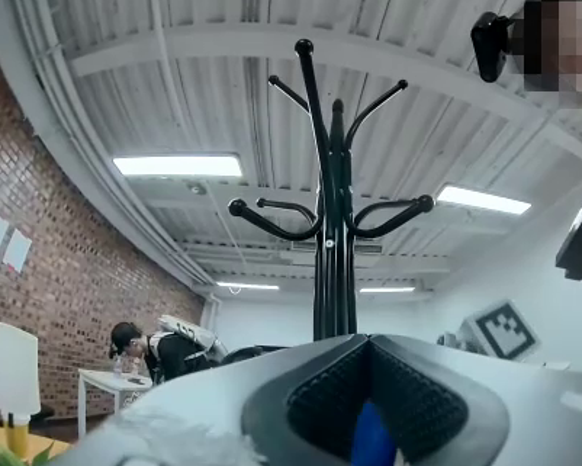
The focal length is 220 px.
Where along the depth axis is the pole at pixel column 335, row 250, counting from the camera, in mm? roughly 265 millimeters
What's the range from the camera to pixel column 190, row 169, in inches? roughly 66.5 inches
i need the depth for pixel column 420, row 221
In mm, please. roughly 2410 millimeters
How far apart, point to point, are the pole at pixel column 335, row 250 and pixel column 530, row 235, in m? roughly 3.566 meters
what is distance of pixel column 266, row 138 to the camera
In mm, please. roughly 2077 millimeters
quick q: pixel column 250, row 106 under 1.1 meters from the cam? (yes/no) no
